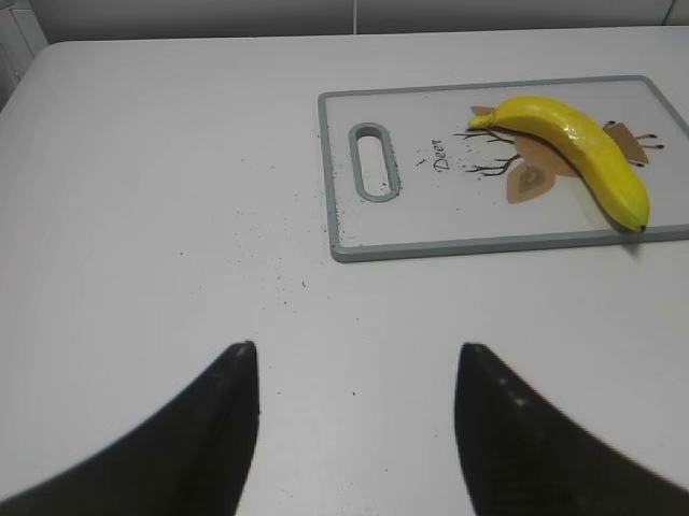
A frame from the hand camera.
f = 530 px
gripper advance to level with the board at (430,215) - 13.2 inches
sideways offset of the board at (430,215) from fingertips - right: 2.6 inches
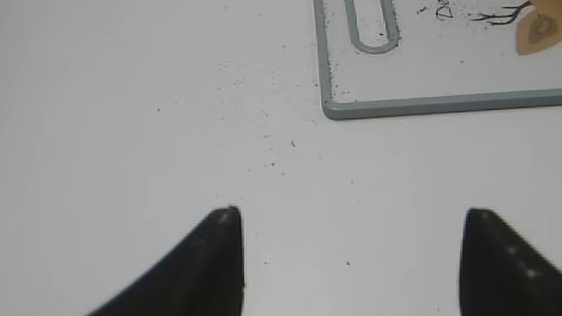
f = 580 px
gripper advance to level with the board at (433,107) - 12.0 inches
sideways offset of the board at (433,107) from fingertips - right: 2.5 inches
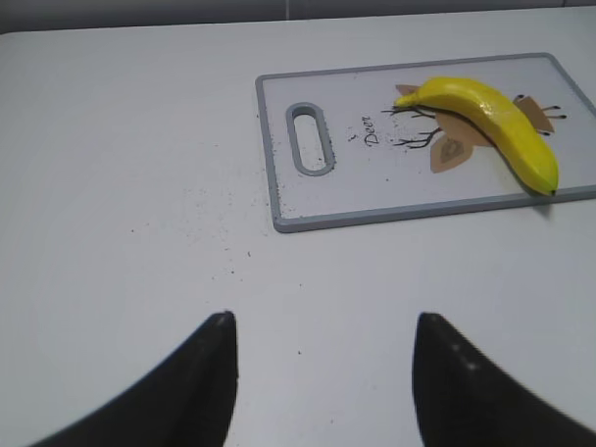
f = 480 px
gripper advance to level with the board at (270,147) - 15.0 inches
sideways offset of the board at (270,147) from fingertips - left: 2.0 inches
